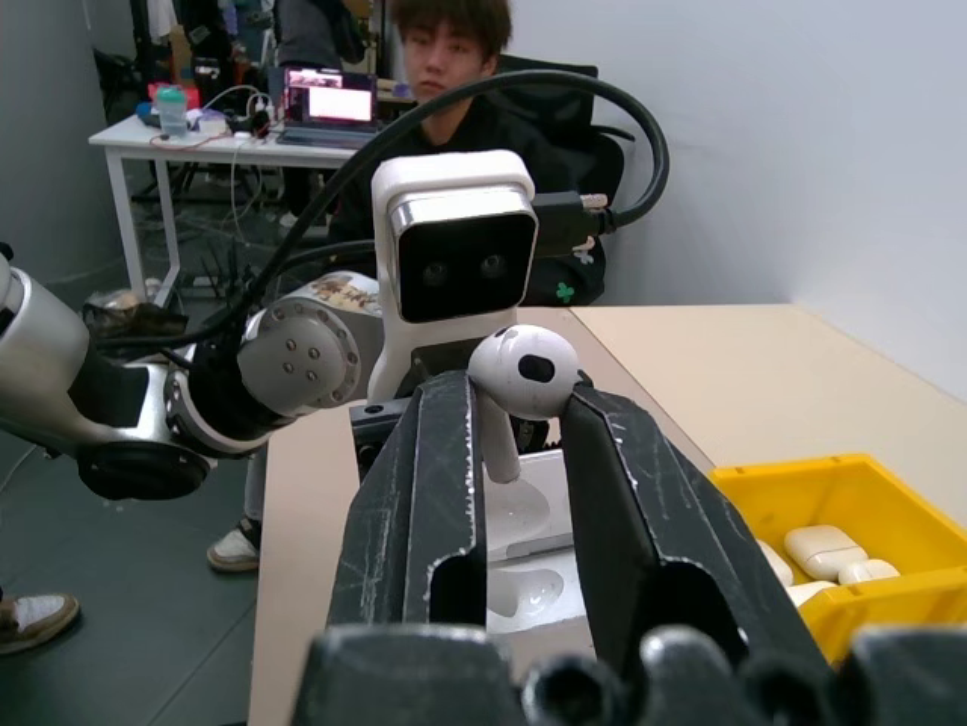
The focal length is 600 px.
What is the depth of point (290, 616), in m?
0.357
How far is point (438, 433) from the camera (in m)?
0.073
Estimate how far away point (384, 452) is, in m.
0.074
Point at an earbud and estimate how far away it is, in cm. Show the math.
Pixel: (525, 366)
Edge pixels: (478, 346), (570, 392)
Span in pixels = √((570 − 478)² + (392 − 346)²) = 103 px
True span ≈ 1.7 cm
Distance from the camera = focal length × true span / span in pixels = 600 × 1.7 / 103 = 9.9 cm
